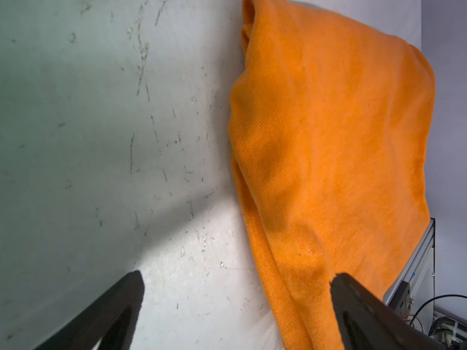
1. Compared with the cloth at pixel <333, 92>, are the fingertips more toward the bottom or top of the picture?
Bottom
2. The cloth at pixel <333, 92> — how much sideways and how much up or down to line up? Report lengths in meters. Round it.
Right: 0.07 meters; up: 0.07 meters
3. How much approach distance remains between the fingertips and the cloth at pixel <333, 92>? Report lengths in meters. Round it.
Approx. 0.10 meters
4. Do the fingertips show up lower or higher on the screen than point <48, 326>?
Higher
